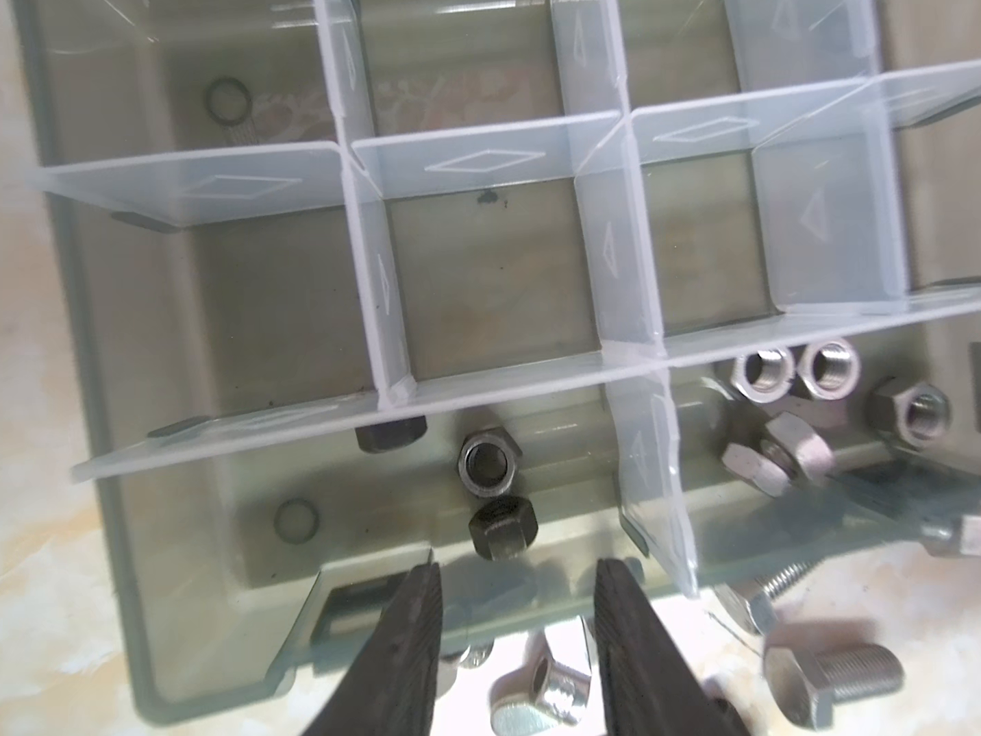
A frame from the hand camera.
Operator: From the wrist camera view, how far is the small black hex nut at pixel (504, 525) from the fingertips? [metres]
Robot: ~0.059 m
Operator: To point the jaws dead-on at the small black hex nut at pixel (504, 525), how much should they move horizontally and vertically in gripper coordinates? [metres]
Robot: left by 0.002 m; down by 0.034 m
